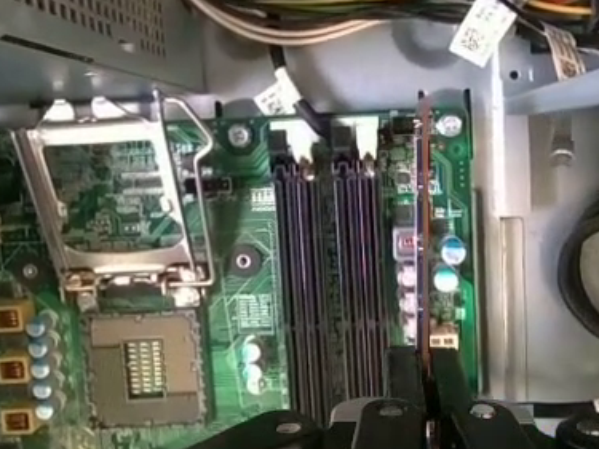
I'd like the distance from the camera to the processor socket at column 131, row 272. I need it in cm. Write "absent" for anything that's not in the picture.
22.3 centimeters

Would you say the spot at column 168, row 251 lies more than 30 centimeters from where the camera is?
no

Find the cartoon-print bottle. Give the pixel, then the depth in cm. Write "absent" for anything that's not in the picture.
absent

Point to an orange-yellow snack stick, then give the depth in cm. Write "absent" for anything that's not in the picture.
absent

